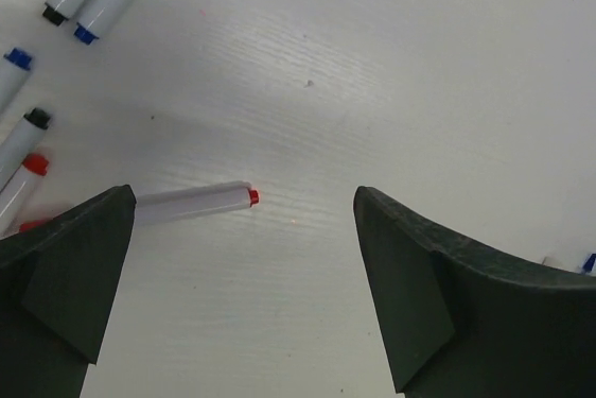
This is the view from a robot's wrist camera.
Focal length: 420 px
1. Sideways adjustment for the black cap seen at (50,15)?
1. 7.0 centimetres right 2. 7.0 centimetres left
2. 7.0 centimetres left
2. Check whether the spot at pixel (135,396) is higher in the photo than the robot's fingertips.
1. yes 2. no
2. no
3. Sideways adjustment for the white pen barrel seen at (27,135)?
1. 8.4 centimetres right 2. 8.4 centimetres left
2. 8.4 centimetres left
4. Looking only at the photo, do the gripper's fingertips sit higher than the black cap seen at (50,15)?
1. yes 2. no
2. no
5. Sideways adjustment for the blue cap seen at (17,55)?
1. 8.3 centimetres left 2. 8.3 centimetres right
1. 8.3 centimetres left
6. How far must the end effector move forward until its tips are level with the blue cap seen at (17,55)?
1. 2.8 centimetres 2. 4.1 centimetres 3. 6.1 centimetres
2. 4.1 centimetres
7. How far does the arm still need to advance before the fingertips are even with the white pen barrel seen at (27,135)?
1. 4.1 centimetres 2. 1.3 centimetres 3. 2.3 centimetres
3. 2.3 centimetres
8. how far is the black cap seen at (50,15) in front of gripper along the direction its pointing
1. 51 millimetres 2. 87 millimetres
1. 51 millimetres
